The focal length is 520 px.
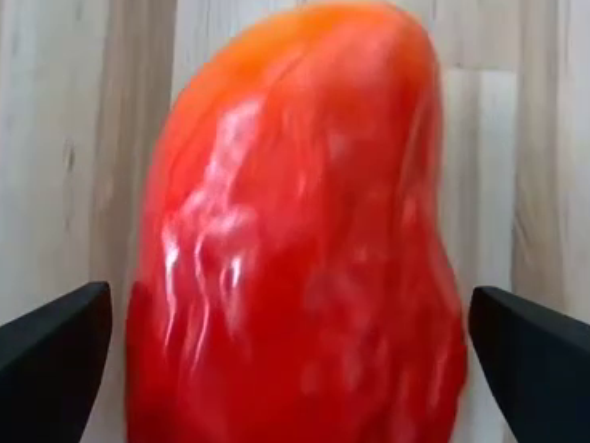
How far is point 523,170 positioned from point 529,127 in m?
0.012

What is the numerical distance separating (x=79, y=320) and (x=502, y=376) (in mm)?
77

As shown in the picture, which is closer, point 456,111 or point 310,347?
point 310,347

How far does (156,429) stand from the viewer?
0.089 metres

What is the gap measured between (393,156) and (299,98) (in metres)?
0.019

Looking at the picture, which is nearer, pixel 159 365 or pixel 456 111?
pixel 159 365

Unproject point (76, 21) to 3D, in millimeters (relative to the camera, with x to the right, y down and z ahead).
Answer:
(-56, -51, 128)

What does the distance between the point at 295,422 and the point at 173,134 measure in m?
0.057

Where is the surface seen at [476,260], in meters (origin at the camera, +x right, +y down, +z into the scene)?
(0.046, 0.010, 0.137)

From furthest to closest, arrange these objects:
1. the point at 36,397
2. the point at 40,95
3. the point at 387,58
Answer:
the point at 40,95 > the point at 387,58 > the point at 36,397

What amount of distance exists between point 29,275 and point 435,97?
0.335 feet

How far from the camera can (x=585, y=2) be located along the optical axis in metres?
0.145

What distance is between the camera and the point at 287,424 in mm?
85

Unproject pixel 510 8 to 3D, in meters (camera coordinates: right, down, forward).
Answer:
(0.056, -0.056, 0.142)

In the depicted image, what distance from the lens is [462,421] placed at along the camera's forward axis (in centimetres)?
13.5

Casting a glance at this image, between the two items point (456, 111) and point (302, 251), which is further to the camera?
point (456, 111)

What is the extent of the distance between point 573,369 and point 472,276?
5.7 cm

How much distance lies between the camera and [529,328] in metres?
0.091

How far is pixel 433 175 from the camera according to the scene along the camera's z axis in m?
0.102

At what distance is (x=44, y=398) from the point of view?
76mm

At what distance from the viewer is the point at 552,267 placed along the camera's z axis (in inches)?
5.50

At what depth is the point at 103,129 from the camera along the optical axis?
0.128 metres

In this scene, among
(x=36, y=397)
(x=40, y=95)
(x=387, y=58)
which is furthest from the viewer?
(x=40, y=95)
